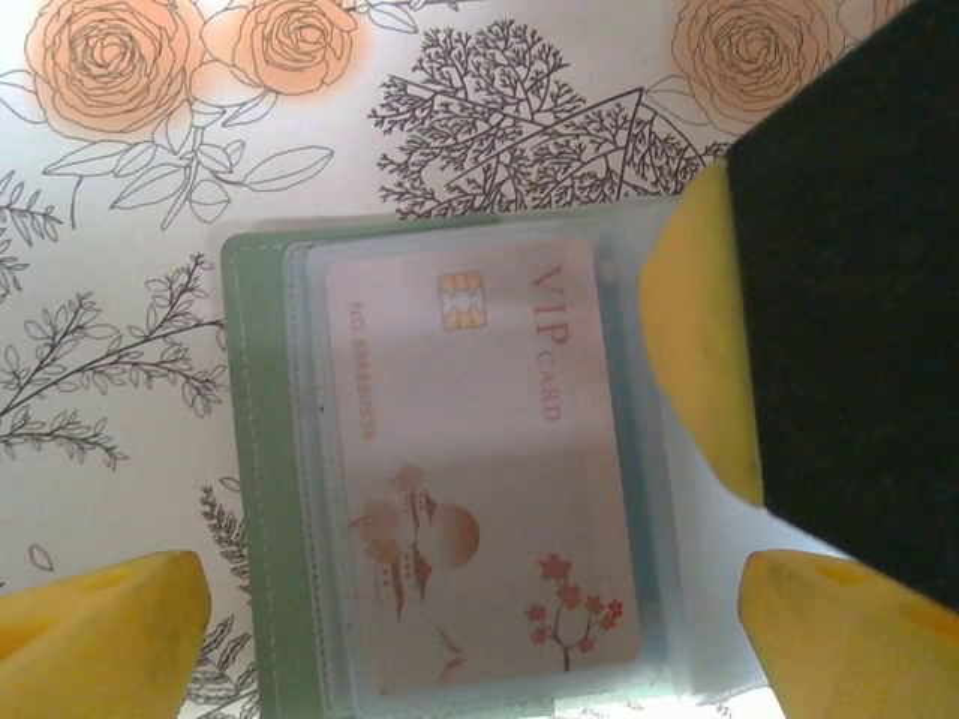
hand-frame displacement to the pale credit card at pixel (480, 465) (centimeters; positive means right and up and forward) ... [0, 0, 3]
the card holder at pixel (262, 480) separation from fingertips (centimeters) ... 6
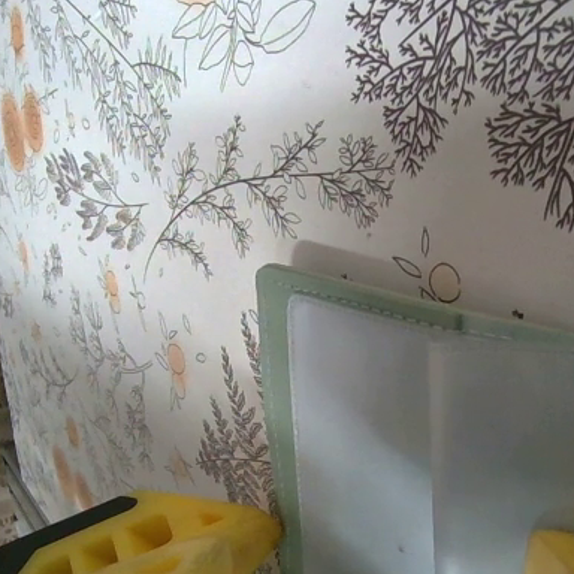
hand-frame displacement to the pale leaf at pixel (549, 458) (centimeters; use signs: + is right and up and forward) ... [3, 1, 1]
